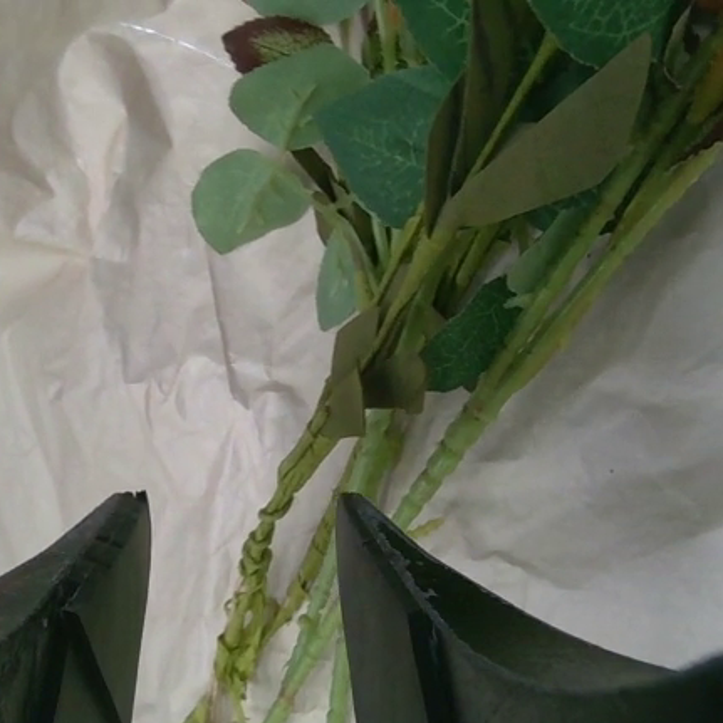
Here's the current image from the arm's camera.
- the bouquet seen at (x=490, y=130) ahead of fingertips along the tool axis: 3.5 centimetres
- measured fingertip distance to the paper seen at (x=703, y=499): 9.7 centimetres
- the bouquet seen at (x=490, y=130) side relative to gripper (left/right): Right
